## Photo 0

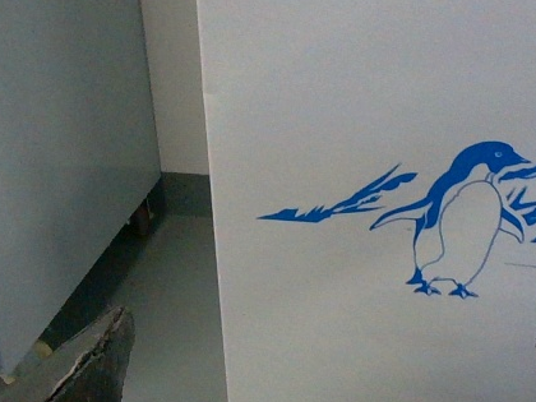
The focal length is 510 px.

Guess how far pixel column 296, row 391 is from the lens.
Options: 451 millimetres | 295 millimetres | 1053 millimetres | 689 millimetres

451 millimetres

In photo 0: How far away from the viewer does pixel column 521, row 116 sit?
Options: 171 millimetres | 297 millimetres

297 millimetres

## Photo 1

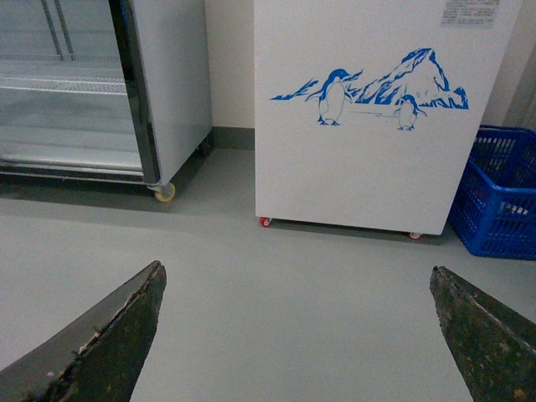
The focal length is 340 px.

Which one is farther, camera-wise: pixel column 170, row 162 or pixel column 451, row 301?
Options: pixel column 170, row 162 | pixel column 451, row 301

pixel column 170, row 162

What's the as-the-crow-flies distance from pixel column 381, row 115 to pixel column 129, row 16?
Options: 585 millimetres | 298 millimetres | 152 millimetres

585 millimetres

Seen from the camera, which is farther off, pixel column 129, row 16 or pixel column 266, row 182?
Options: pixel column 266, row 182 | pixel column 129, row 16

pixel column 266, row 182

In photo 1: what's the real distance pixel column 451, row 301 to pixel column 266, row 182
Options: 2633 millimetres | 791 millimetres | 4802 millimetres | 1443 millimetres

791 millimetres

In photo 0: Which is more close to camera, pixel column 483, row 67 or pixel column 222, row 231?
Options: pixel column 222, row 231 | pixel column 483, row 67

pixel column 483, row 67

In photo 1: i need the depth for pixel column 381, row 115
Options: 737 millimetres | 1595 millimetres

737 millimetres

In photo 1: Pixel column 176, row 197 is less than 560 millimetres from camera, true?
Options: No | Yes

No

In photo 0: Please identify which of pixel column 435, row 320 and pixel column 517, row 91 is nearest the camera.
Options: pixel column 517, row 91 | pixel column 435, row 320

pixel column 517, row 91

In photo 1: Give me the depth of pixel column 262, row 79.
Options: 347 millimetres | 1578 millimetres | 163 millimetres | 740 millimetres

740 millimetres

